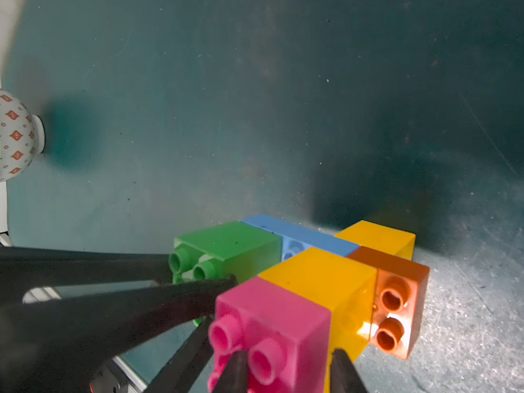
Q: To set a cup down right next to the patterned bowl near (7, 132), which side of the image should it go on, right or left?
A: left
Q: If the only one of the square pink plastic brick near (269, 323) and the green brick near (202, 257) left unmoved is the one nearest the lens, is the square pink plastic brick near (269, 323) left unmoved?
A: yes
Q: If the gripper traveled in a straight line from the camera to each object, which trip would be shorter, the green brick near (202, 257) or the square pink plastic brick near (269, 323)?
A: the square pink plastic brick
